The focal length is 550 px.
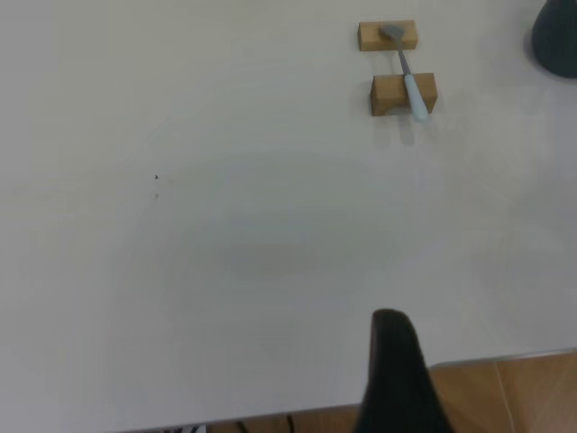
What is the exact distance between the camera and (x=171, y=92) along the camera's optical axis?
59.5cm

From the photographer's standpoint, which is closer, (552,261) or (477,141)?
(552,261)

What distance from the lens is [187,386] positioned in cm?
45.8

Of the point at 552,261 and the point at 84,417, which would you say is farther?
the point at 552,261

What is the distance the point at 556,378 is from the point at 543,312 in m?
0.932

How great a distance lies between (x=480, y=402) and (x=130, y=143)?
1037 millimetres

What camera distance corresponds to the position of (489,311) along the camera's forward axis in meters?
0.483

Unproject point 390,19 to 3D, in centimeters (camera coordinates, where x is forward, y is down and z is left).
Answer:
(63.8, -23.4, -11.0)

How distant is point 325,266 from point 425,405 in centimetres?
41.5

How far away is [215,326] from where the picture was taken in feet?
1.574

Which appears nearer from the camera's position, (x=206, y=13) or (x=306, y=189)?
(x=306, y=189)

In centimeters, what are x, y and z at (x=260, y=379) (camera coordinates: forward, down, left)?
(45.9, 13.0, 2.9)

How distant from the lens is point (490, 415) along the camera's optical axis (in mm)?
1252

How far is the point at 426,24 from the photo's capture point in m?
0.633

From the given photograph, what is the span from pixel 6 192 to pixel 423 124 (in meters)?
0.420

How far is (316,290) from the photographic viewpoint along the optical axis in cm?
49.3

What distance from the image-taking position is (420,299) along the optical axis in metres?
0.488

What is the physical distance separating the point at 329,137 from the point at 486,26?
23.4 cm

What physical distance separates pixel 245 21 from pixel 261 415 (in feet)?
1.423

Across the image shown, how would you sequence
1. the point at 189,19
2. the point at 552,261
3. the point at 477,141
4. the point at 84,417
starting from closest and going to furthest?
the point at 84,417, the point at 552,261, the point at 477,141, the point at 189,19

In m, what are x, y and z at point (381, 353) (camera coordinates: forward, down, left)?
(0.105, 0.025, -0.017)

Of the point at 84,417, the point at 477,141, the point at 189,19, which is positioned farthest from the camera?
the point at 189,19

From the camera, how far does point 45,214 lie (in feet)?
1.742
